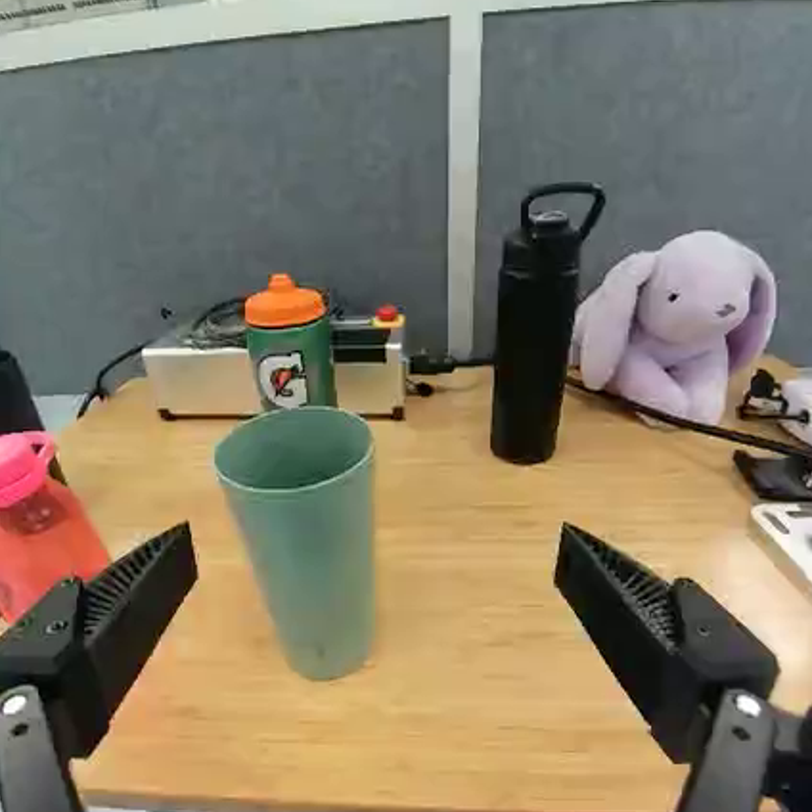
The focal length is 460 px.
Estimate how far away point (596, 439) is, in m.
0.52
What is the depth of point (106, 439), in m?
0.59
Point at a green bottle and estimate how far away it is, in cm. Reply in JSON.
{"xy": [292, 362], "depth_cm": 38.6}
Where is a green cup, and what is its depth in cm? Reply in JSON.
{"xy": [299, 565], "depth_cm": 24.0}
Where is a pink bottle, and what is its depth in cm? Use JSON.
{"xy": [37, 537], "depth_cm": 26.3}
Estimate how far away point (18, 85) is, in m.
0.61
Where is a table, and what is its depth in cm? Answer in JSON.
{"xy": [493, 726], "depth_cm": 26.8}
